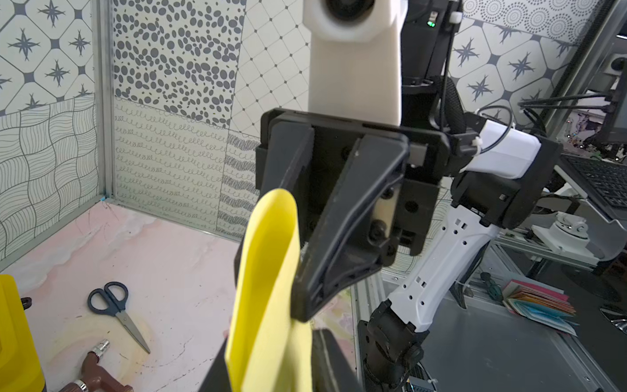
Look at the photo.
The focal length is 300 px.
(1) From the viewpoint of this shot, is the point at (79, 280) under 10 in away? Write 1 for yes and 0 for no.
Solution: 0
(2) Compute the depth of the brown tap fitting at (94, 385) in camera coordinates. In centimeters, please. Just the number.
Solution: 41.4
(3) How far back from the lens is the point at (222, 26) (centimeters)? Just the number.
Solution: 64.1
